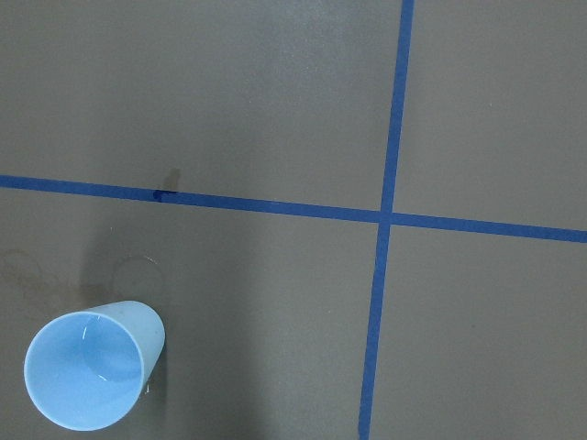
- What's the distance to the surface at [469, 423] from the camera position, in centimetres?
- Around 35.6 centimetres.
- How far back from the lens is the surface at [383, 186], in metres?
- 0.349 metres or so.
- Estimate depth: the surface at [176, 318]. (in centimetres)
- It's about 35.0 centimetres away.
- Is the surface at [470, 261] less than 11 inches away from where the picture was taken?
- No
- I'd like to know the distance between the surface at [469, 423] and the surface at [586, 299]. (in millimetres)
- Best guess: 144 millimetres.
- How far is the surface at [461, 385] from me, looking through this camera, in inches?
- Estimated at 14.0 inches.
